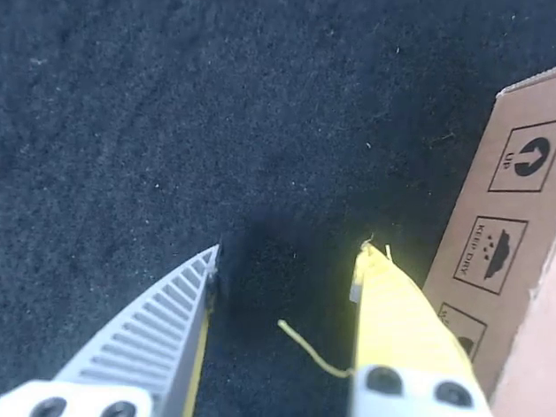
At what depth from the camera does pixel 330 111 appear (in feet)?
0.465

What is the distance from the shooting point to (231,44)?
0.442 feet

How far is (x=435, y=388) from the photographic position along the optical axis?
7.9cm

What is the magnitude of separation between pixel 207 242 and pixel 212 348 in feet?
0.123

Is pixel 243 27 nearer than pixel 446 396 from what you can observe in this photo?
No

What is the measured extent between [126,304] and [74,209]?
0.117ft

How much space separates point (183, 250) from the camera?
13.7cm

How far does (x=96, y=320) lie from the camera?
13.4 centimetres

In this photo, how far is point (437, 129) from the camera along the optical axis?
0.148 metres

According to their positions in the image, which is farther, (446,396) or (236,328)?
(236,328)

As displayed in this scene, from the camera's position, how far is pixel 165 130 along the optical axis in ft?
0.436

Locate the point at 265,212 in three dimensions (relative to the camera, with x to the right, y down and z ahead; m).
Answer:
(-0.005, 0.001, 0.140)

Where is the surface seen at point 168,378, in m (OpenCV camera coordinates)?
(-0.021, 0.033, 0.079)

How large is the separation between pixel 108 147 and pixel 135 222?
2.6 cm

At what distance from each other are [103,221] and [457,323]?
11.7cm

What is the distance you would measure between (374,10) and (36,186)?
0.422ft

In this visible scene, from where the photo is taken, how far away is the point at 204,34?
0.133 meters

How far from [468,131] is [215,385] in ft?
0.425

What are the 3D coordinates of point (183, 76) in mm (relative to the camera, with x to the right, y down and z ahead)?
(-31, -44, 133)

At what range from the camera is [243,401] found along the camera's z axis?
0.145 metres
